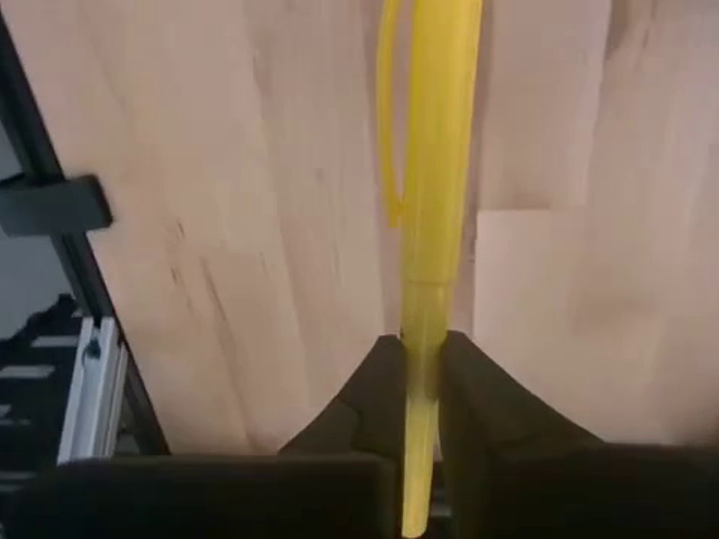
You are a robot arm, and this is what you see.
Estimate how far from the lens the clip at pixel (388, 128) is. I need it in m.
Maybe 0.204 metres.

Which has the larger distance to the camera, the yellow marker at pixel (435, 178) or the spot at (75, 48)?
the spot at (75, 48)

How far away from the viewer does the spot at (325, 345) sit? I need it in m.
Maybe 0.271 metres.

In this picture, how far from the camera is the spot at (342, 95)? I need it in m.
The depth is 0.204 metres.

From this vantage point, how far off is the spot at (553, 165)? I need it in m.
Its depth is about 0.208 metres.

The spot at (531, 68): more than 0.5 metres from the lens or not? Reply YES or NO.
NO

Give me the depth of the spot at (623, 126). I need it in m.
It's about 0.196 metres away.

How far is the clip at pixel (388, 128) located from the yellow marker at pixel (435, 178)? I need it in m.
Around 0.129 metres, point to point.

